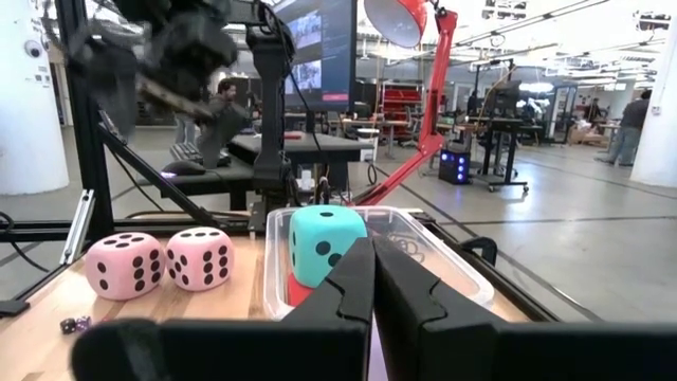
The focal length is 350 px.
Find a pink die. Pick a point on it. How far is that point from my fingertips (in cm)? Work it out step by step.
Where the fingertips would meet: pixel (372, 250), depth ≈ 10.9 cm
Pink die: pixel (201, 248), depth ≈ 51.9 cm
Ahead = object depth − fingertip depth = 51.9 − 10.9 = 41.0 cm
Right of the fingertips ≈ -21.8 cm
Down from the fingertips ≈ 6.7 cm
Straight-line distance = √(ahead² + right² + down²) = √(41.0² + (-21.8)² + 6.7²) = 46.9 cm
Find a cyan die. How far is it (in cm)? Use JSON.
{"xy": [328, 227], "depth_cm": 38.2}
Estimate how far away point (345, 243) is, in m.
0.384
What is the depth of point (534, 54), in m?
5.773
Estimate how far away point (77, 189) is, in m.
3.708
